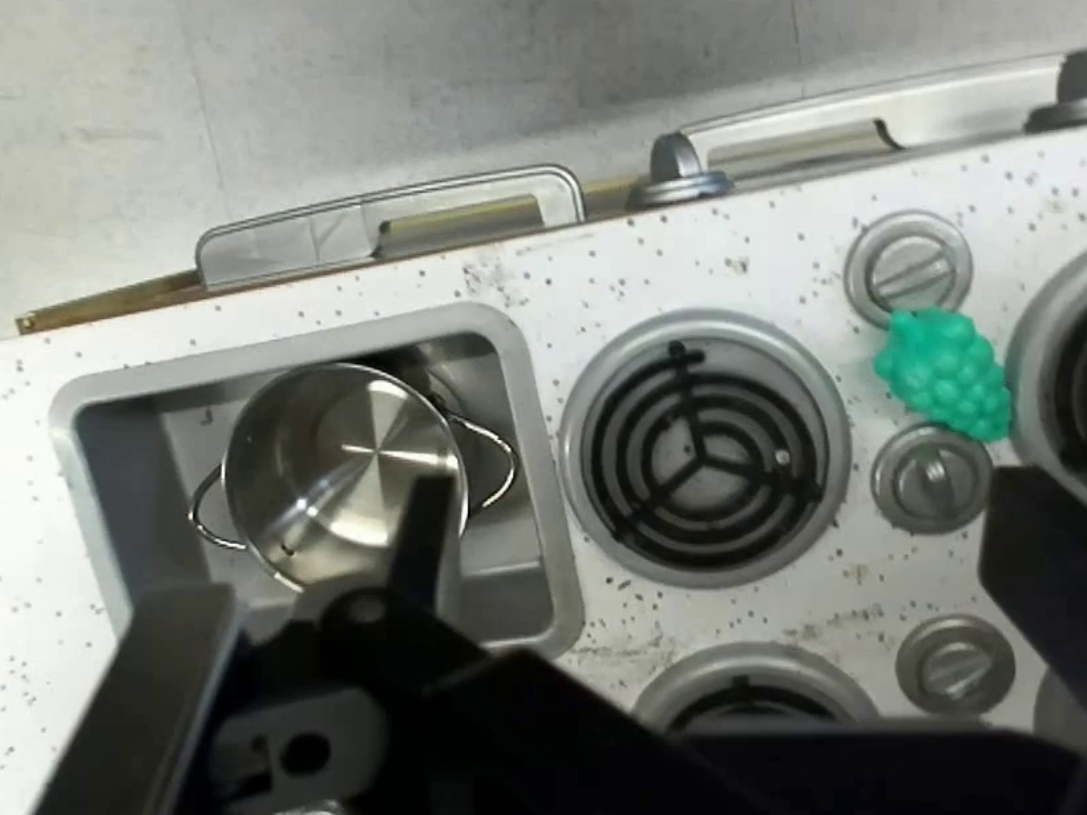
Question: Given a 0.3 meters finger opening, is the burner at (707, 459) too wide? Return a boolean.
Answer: false

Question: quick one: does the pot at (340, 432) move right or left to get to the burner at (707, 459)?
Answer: right

